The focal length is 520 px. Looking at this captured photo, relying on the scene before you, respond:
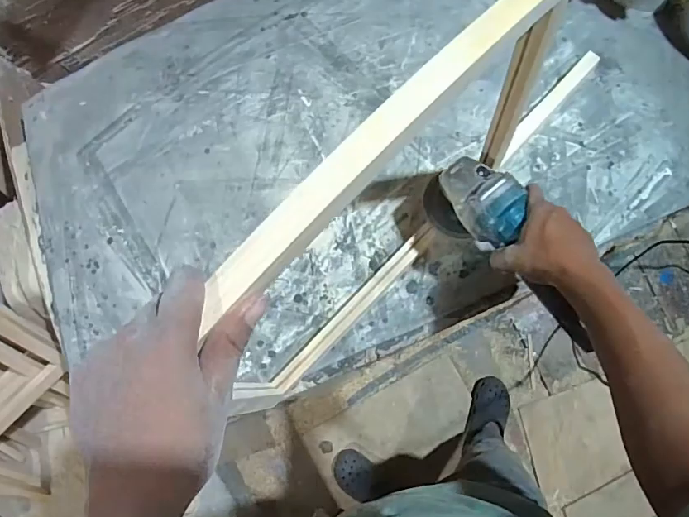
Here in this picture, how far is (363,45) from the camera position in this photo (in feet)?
2.397

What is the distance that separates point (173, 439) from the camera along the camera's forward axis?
213 mm

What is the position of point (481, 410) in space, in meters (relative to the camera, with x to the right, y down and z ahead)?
(0.351, 0.373, 1.232)

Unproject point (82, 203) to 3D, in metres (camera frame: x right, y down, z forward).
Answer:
(-0.389, -0.094, 0.702)

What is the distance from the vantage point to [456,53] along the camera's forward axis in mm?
271

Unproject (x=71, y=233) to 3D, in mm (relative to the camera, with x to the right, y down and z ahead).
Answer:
(-404, -49, 695)

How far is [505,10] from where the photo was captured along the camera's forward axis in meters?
0.275

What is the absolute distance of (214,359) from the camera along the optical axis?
0.246m

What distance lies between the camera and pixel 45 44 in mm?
892

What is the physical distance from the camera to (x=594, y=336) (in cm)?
39.8

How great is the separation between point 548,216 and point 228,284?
344 millimetres

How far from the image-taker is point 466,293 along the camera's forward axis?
62.9cm

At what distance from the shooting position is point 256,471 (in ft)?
3.946

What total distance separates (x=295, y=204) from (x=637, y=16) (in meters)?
0.791
